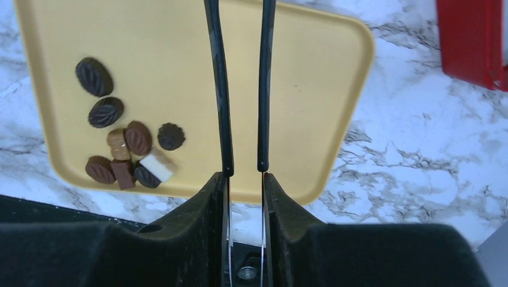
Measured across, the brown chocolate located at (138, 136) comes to twenty-eight millimetres.
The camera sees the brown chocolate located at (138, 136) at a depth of two hundred sixty-three millimetres.
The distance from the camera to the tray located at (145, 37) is two hundred thirty millimetres.
